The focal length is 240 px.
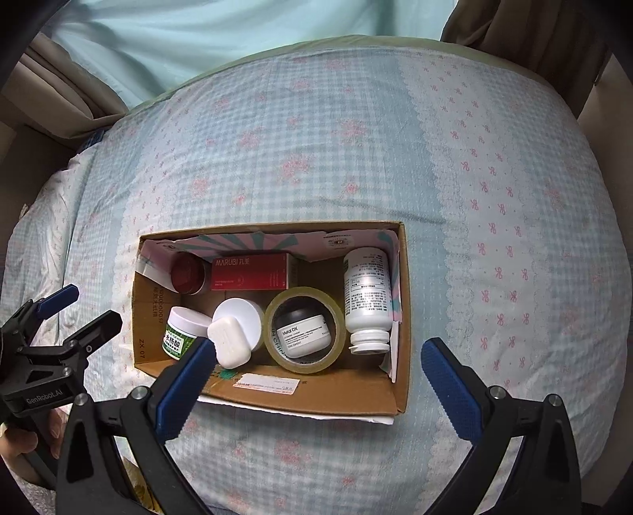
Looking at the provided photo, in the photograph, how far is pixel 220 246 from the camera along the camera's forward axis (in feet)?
0.901

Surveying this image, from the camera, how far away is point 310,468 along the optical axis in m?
0.255

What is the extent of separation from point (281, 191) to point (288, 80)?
10.45 inches

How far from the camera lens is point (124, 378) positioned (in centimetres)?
34.3

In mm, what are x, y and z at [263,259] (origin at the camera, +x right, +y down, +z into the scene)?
(-61, -13, 277)

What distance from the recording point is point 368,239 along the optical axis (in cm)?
23.4

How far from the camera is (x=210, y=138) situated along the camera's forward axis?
384mm

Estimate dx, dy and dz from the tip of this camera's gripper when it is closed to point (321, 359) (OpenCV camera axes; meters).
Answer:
(0.005, 0.057, 0.116)

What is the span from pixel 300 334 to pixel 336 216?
155mm

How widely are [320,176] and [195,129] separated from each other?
0.320 meters

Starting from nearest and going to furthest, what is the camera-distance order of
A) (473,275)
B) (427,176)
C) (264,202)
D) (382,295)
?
(382,295)
(473,275)
(427,176)
(264,202)

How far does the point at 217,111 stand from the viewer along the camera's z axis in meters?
0.397

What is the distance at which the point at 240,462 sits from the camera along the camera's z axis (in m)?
0.273

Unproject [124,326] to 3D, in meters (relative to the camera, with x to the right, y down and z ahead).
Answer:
(-0.377, 0.108, 0.360)

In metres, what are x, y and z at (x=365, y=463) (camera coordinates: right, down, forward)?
(0.065, 0.256, 0.244)

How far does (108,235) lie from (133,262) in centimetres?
15.7

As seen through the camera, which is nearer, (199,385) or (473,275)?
(199,385)

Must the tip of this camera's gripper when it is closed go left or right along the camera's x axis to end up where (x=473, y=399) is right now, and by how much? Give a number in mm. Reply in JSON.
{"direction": "right", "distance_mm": 56}

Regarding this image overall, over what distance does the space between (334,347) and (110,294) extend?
482 millimetres

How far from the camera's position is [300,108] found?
352mm

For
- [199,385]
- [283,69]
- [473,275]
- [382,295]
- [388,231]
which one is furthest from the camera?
[283,69]

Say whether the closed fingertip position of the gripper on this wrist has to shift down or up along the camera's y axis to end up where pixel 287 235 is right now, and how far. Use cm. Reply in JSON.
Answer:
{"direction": "up", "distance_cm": 7.0}

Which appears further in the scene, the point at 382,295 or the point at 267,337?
the point at 267,337

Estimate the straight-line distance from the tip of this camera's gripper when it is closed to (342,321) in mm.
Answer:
124

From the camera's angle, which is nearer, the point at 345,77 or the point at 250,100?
the point at 345,77

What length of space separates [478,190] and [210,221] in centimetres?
40.1

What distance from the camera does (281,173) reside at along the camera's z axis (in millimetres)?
335
